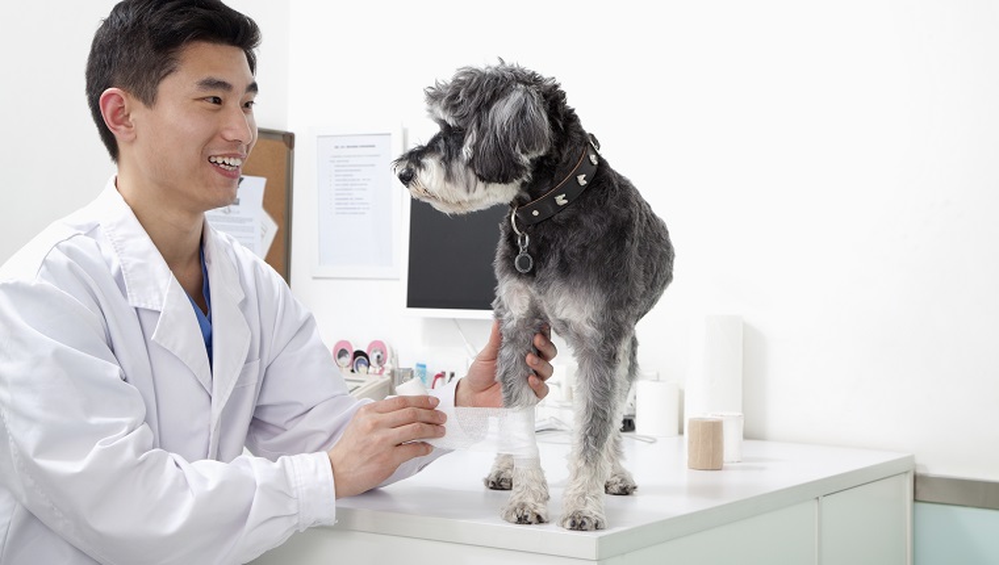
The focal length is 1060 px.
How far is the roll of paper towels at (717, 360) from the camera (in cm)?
238.3
